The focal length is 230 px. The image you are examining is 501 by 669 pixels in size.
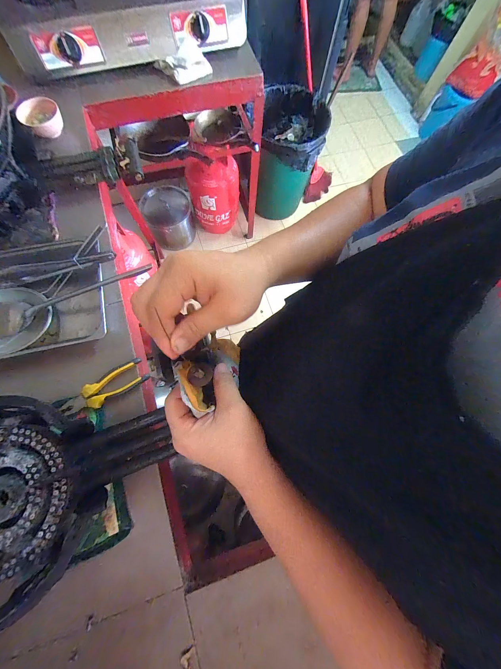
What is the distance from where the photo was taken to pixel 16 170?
1.890 ft

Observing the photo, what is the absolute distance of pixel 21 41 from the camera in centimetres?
72.1

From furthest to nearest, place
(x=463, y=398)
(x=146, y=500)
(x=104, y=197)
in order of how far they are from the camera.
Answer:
1. (x=104, y=197)
2. (x=146, y=500)
3. (x=463, y=398)

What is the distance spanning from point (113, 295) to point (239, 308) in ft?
1.64

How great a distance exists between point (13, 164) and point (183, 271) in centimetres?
74.5

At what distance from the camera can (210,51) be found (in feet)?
2.69

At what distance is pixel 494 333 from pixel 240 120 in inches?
57.23

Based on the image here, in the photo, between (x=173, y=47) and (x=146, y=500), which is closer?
(x=146, y=500)

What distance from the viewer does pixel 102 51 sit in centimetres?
77.8

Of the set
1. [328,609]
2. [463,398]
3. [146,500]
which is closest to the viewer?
[463,398]

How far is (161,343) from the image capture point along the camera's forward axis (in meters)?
0.21

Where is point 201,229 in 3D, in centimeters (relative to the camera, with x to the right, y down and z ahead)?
(-34.6, -73.9, 163.5)

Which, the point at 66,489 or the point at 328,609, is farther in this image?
the point at 66,489

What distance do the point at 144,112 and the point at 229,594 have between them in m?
1.43

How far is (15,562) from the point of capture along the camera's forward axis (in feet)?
1.23

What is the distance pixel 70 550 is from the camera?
349 millimetres

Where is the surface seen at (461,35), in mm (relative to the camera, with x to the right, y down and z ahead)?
(1465, -2071, 1600)

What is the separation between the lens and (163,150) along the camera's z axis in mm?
1076

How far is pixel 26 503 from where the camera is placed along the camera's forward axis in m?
0.40

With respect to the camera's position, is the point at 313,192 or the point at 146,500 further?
the point at 313,192

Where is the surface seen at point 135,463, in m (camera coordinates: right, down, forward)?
(-0.221, 0.249, 0.446)

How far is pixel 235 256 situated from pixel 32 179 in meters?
0.75

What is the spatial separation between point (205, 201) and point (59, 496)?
4.730 feet
